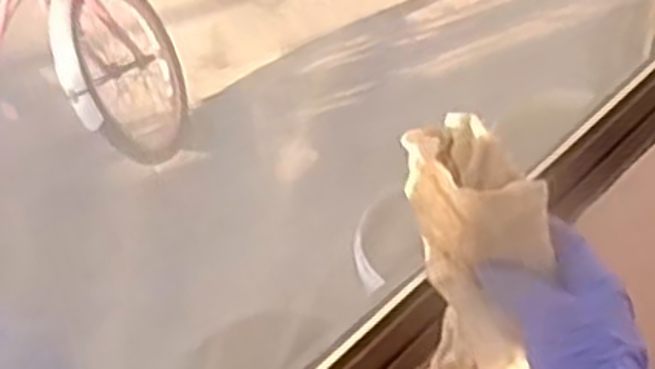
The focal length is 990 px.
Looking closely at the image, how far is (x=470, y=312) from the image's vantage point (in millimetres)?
581

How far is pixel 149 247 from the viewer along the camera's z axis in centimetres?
271.5

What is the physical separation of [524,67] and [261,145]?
0.746 m

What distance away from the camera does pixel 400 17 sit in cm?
293.7

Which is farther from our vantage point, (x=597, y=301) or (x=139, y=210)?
(x=139, y=210)

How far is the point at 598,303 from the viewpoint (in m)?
0.516

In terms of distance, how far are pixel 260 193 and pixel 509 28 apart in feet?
2.701

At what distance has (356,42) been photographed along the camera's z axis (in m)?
2.878

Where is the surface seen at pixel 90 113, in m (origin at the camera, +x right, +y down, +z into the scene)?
(-0.525, -0.157, 2.227)

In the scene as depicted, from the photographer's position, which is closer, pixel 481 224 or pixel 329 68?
pixel 481 224

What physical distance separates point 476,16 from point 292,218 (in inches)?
30.52

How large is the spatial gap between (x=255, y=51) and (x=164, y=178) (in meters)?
0.426

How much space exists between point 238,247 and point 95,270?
394mm

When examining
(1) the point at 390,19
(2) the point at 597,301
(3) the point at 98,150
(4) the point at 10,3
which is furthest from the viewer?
(1) the point at 390,19

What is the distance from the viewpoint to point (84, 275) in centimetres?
265.7

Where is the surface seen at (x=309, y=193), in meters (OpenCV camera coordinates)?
(-0.049, 0.026, 2.791)

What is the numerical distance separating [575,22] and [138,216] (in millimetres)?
1267

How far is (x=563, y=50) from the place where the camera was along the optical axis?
2529mm

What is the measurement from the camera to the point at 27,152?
2.468m

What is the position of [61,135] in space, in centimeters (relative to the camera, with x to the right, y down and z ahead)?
(-65.9, -12.2, 249.0)

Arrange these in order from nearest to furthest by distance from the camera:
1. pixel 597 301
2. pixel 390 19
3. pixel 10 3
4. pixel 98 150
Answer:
pixel 597 301, pixel 10 3, pixel 98 150, pixel 390 19

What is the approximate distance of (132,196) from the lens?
2.638m

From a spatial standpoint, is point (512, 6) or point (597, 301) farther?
point (512, 6)
